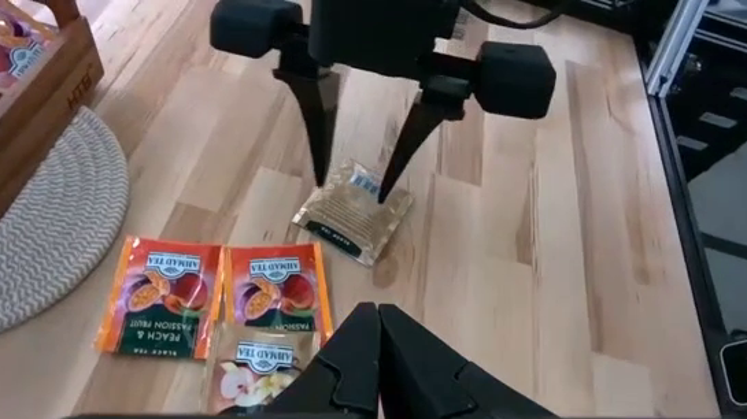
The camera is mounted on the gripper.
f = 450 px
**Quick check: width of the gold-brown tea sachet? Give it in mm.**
66 mm.

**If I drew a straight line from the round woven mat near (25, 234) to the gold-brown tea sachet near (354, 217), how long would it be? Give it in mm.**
212 mm.

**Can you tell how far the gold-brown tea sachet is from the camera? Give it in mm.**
329 mm.

